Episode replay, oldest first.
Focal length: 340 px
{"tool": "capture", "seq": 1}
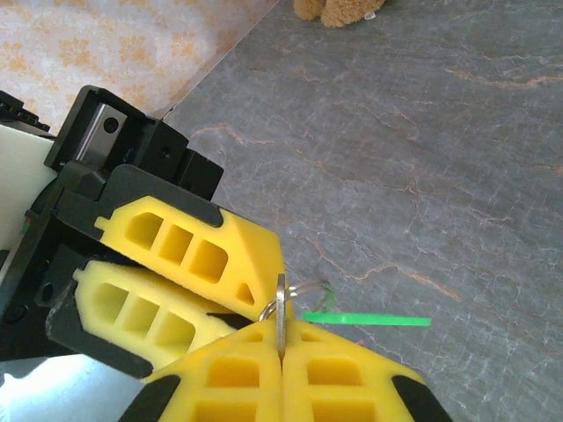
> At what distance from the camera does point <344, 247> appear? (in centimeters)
42.1
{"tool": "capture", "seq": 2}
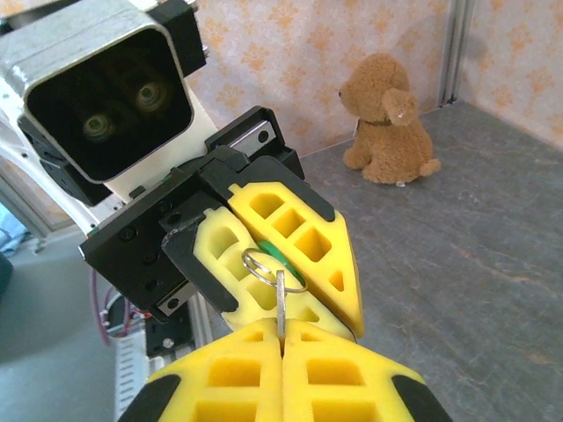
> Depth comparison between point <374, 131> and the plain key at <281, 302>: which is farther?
point <374, 131>
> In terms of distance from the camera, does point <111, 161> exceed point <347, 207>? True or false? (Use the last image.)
false
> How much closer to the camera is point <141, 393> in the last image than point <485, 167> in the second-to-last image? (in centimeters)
31.9
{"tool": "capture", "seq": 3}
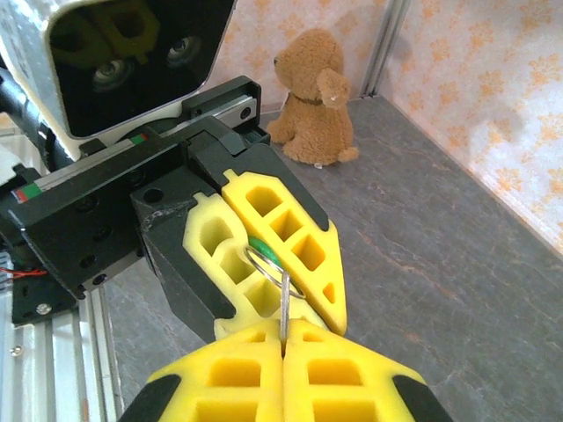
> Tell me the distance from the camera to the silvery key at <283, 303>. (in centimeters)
8.5
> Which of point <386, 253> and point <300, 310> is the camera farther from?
point <386, 253>
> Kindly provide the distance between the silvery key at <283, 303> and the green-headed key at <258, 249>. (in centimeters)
2.9
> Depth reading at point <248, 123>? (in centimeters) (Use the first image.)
56.6
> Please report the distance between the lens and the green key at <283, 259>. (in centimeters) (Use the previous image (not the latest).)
11.6
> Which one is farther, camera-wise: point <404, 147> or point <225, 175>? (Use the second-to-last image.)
point <404, 147>
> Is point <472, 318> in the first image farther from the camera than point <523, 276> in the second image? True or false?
false
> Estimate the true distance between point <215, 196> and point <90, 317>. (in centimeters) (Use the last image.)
41.3
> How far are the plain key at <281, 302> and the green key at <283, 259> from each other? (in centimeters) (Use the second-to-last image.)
3.0
